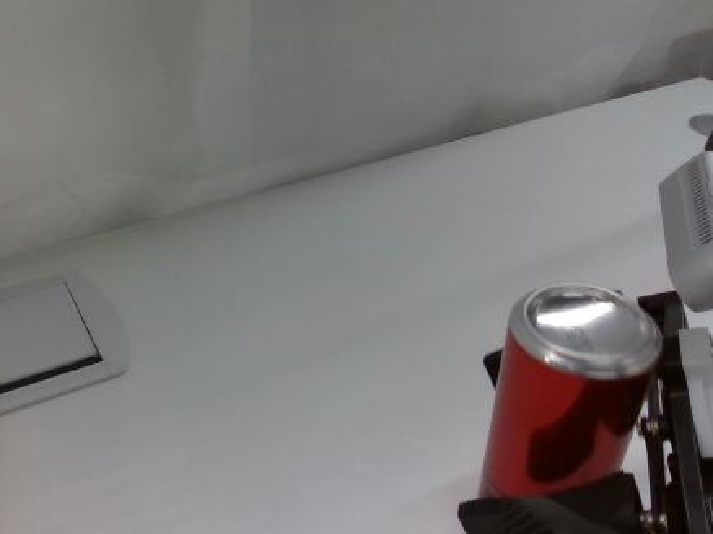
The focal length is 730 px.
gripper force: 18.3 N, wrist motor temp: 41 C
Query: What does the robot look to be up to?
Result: Gripping a can
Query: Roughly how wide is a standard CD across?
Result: A standard CD is 12 cm across.
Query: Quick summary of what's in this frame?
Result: A red can with a silver end sits between black gripper fingers over a white table, with a grey panel set into the tabletop at the left.
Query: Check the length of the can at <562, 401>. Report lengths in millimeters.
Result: Around 83 mm
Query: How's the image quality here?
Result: Dim and slightly soft
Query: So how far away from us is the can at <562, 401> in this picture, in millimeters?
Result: Around 276 mm
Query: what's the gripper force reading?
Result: 18.3 N
